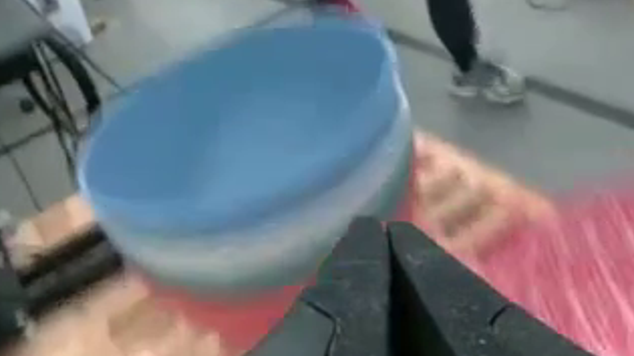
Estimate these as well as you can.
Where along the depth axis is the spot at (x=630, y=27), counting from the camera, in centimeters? ~226.2 centimeters
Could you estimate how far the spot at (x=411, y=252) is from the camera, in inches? ~3.6 inches
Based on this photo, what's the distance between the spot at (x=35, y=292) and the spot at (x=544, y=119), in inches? ~65.6 inches
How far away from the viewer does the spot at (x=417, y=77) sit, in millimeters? ~2328 millimeters
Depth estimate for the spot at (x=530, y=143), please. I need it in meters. ~1.906 meters
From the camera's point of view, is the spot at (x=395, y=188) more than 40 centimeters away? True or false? False
